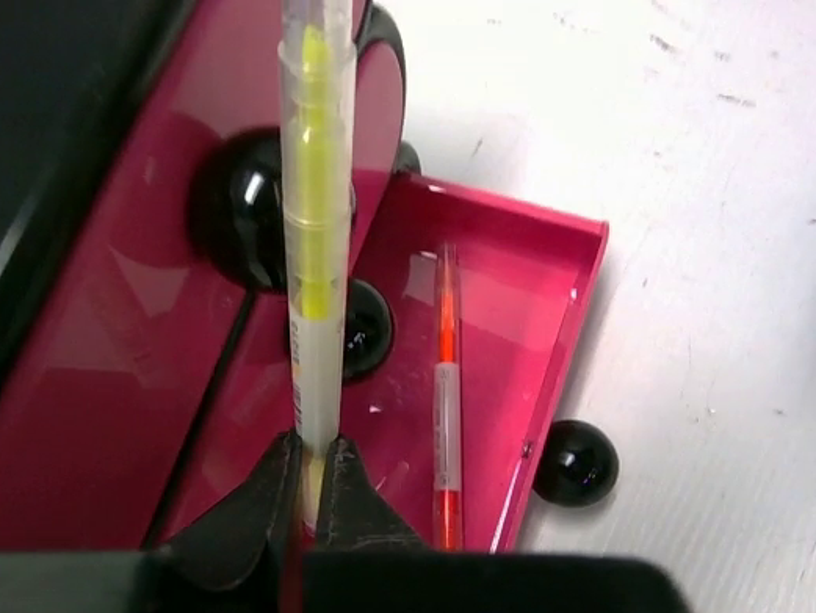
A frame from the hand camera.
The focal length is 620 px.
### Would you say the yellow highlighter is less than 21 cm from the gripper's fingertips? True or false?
True.

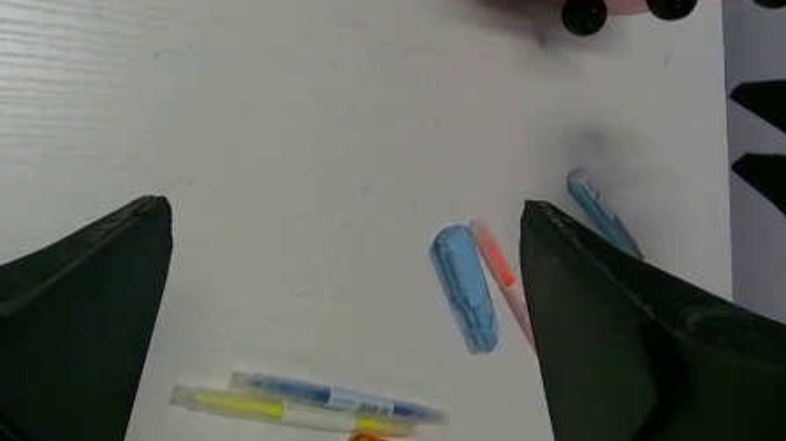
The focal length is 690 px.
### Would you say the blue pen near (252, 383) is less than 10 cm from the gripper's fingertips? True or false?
False.

